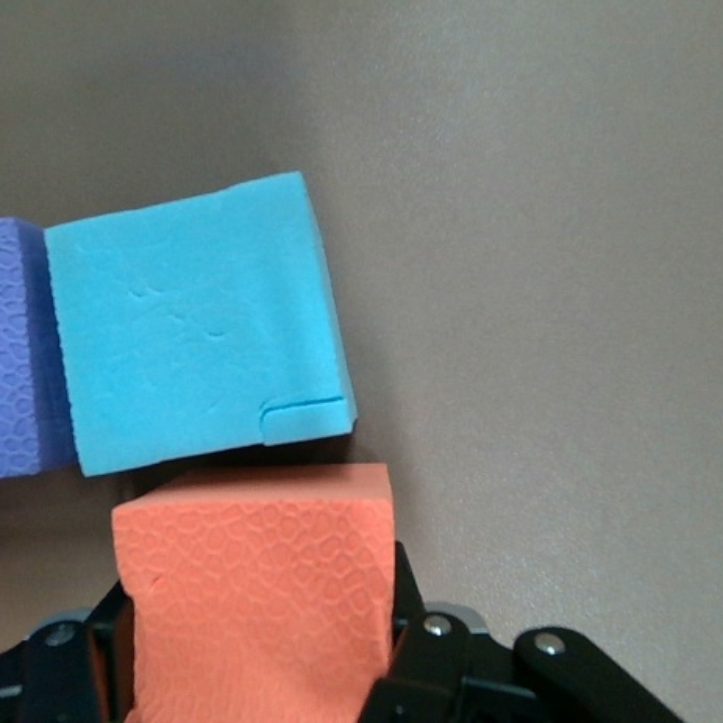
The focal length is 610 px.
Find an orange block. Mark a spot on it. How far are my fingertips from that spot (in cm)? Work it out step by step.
Where the fingertips would meet: pixel (273, 570), depth: about 16.4 cm
Orange block: pixel (255, 570), depth: about 11.9 cm
Ahead = object depth - fingertip depth = 11.9 - 16.4 = -4.5 cm
Right of the fingertips: about -0.1 cm
Down from the fingertips: about -1.6 cm
Total distance = sqrt(ahead^2 + right^2 + down^2) = sqrt((-4.5)^2 + (-0.1)^2 + (-1.6)^2) = 4.8 cm
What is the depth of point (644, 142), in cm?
18.8
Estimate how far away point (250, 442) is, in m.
0.131
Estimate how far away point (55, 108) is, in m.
0.204
